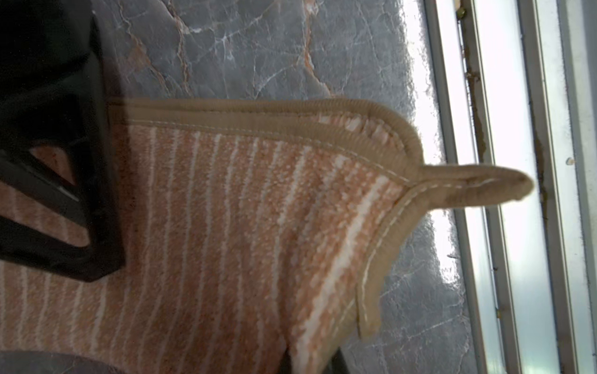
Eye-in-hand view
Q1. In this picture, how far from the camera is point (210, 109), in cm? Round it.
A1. 16 centimetres

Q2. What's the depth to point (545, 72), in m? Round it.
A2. 0.15 metres

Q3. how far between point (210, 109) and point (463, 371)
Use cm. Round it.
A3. 19 centimetres

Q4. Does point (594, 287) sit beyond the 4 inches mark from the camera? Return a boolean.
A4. true

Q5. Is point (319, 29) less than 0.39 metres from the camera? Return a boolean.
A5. true

